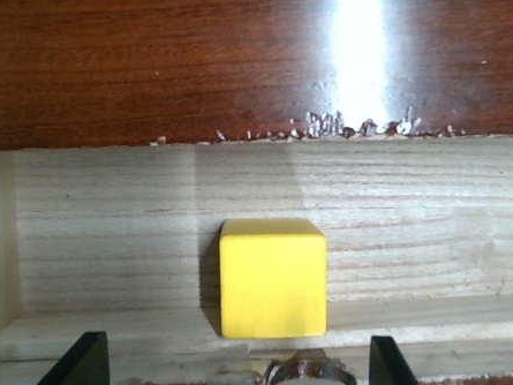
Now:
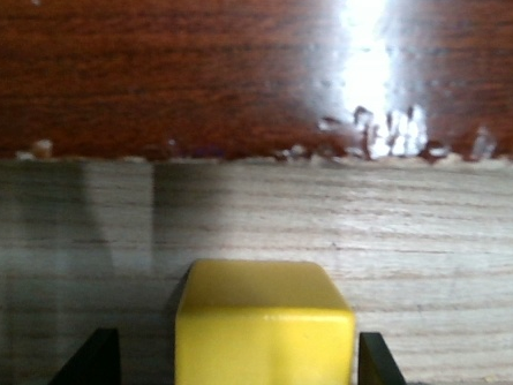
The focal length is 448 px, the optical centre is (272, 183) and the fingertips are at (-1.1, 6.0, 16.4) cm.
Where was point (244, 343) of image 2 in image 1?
[263, 255]
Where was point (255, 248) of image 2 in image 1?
[264, 210]
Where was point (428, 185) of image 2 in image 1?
[378, 161]
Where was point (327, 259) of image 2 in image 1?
[313, 216]
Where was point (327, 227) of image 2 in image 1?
[312, 194]
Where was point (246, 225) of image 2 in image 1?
[257, 195]
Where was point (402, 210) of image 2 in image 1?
[362, 180]
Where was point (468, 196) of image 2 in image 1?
[407, 168]
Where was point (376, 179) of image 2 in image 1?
[343, 160]
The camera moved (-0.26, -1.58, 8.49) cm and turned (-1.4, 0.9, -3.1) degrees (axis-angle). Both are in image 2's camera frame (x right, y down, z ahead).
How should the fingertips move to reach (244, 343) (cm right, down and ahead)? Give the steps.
In image 1: (263, 255)
Lens distortion: small
Without the rotation = (263, 255) rotated by (1.4, -0.9, 3.1) degrees = (252, 243)
Shift in y = 243 - 343 = -100 px
Pixels from centre = 243 - 183 = 60 px
Depth = (focal length * move down - pixels from centre * move ahead) / shift = (448 * (-1.58) - 60 * 8.49) / (-100) = (-707.84 - 509.4) / (-100) = -1217.24 / (-100) = 12.2 cm
Right of the camera = (x - centre x) * depth / focal length = (244 - 272) * 12.2 / 448 = -0.8 cm
Down from the camera = (y - centre y) * depth / focal length = (343 - 183) * 12.2 / 448 = 4.4 cm
Offset = (right, down, depth) - fingertips = (-0.8, 4.4, 12.2) - (-1.1, 6.0, 16.4) = (0.3, -1.6, -4.2) cm
Between the fingers? no
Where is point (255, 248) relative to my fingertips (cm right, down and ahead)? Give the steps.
In image 1: (264, 210)
Lens distortion: small
Without the rotation = (264, 210) rotated by (1.4, -0.9, 3.1) degrees = (256, 198)
Shift in y = 198 - 248 = -50 px
Pixels from centre = 198 - 183 = 15 px
Depth = (focal length * move down - pixels from centre * move ahead) / shift = (448 * (-1.58) - 15 * 8.49) / (-50) = (-707.84 - 127.35) / (-50) = -835.19 / (-50) = 16.7 cm
Right of the camera = (x - centre x) * depth / focal length = (255 - 272) * 16.7 / 448 = -0.6 cm
Down from the camera = (y - centre y) * depth / focal length = (248 - 183) * 16.7 / 448 = 2.4 cm
Offset = (right, down, depth) - fingertips = (-0.6, 2.4, 16.7) - (-1.1, 6.0, 16.4) = (0.5, -3.6, 0.3) cm
Between the fingers? no
